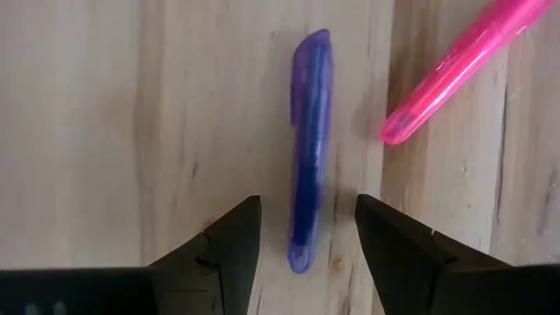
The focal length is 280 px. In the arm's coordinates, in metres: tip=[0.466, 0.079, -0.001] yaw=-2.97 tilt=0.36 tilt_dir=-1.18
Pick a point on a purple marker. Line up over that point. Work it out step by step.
Purple marker: at (311, 150)
Spot straight below the gripper: (312, 205)
Gap right in the picture ≈ 0.000 m
Gap up in the picture ≈ 0.021 m
Picture right, in the arm's axes = (cos(yaw), sin(yaw)) = (cos(-2.97), sin(-2.97)) = (-0.985, -0.171)
Picture up, in the arm's axes = (-sin(yaw), cos(yaw)) = (0.171, -0.985)
Move = gap right × picture right + gap up × picture up = 0.000 × (-0.985, -0.171) + 0.021 × (0.171, -0.985) = (0.004, -0.021) m
New position = tip + move = (0.466, 0.079) + (0.004, -0.021) = (0.470, 0.058) m
Distance to move = √(0.004² + (-0.021)²) = 0.021 m
Lined up already (within 0.02 m)? 0.021 ≥ 0.02, so no
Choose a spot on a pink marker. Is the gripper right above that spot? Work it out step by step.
Pink marker: at (455, 71)
Spot straight below the gripper: (312, 205)
Gap right in the picture ≈ 0.051 m
Gap up in the picture ≈ 0.049 m
Picture right, in the arm's axes = (cos(yaw), sin(yaw)) = (cos(-2.97), sin(-2.97)) = (-0.985, -0.171)
Picture up, in the arm's axes = (-sin(yaw), cos(yaw)) = (0.171, -0.985)
Move = gap right × picture right + gap up × picture up = 0.051 × (-0.985, -0.171) + 0.049 × (0.171, -0.985) = (-0.042, -0.057) m
New position = tip + move = (0.466, 0.079) + (-0.042, -0.057) = (0.424, 0.022) m
Distance to move = √((-0.042)² + (-0.057)²) = 0.071 m
Lined up (within 0.02 m)? 0.071 ≥ 0.02, so no
